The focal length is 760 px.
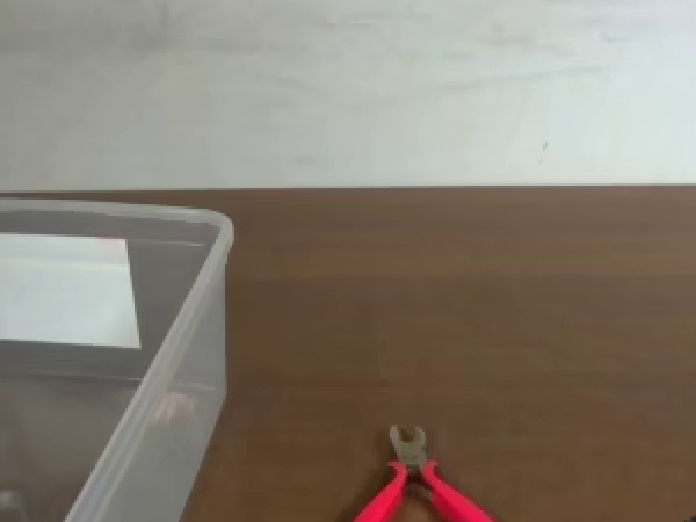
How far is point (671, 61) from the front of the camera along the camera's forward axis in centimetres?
58.1

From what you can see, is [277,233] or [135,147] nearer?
[277,233]

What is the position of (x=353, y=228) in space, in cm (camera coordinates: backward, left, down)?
(-56.3, -0.4, -2.4)

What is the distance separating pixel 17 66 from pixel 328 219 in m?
0.273

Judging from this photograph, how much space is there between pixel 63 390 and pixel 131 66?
11.54 inches

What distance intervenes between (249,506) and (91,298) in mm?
140

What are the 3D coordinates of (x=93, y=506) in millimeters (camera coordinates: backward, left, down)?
(-194, 67, 65)

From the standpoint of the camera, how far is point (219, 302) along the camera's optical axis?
0.332 meters

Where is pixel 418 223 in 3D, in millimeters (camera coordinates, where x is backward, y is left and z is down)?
(-570, -52, -27)

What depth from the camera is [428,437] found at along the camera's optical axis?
0.362 metres

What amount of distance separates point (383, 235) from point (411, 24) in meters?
0.160

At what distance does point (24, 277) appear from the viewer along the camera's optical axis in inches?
14.99

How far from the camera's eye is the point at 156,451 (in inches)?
9.92

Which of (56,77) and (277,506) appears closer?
(277,506)

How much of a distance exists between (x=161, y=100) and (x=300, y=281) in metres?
0.212

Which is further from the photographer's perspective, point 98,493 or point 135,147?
point 135,147

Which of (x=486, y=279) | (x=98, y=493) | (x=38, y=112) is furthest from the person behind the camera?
(x=38, y=112)

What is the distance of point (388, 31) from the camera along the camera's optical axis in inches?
22.56

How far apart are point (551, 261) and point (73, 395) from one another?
0.317 m

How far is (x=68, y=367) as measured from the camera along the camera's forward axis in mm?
408

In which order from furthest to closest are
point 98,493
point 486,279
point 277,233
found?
point 277,233 → point 486,279 → point 98,493

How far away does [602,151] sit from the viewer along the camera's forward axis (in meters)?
0.615

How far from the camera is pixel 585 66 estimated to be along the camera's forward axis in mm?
584
